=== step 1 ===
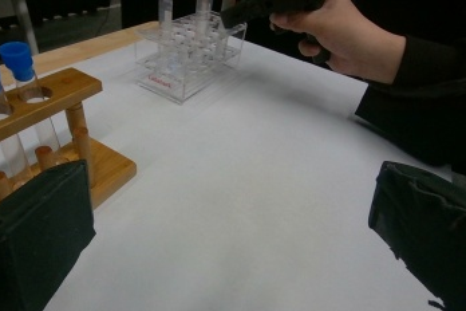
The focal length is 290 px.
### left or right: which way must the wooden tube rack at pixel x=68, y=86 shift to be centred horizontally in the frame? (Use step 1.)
right

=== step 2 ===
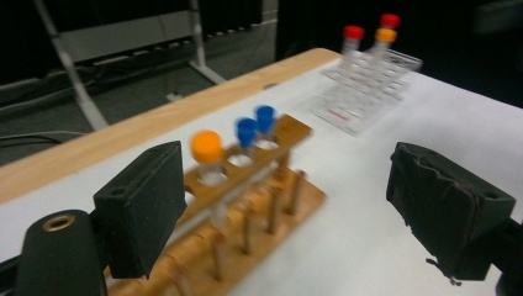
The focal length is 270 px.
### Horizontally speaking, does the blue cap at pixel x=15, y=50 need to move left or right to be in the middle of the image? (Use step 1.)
right

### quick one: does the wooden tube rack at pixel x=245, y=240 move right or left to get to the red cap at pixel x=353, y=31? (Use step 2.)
right

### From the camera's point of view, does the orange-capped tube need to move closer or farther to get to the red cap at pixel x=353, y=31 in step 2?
farther

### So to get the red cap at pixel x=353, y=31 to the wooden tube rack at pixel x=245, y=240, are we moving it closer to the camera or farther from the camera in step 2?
closer

